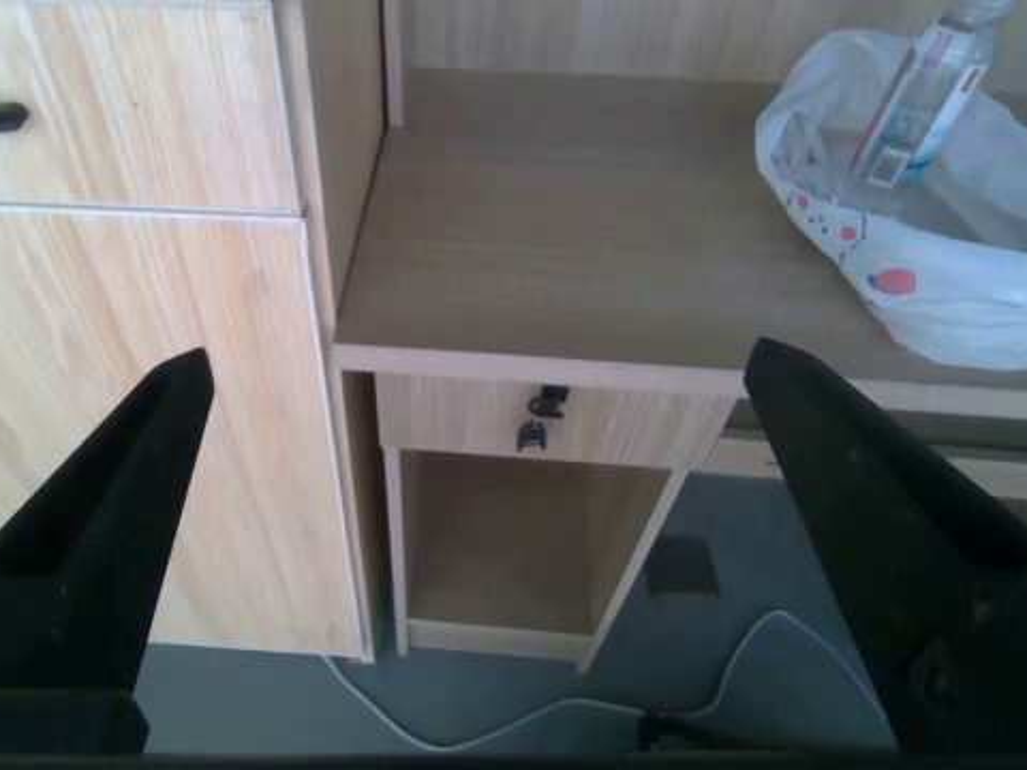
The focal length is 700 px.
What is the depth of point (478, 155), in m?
0.698
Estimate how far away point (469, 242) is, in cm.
61.4
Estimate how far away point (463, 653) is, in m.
1.090
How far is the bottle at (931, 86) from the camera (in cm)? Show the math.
Physical size ≈ 5.7 cm
Endpoints: (898, 67), (963, 105)
Size in the image = sqrt((963 - 898)^2 + (105 - 67)^2) = 75 px
Distance = focal length * physical size / size in the image = 700 * 5.7 / 75 = 53.2 cm
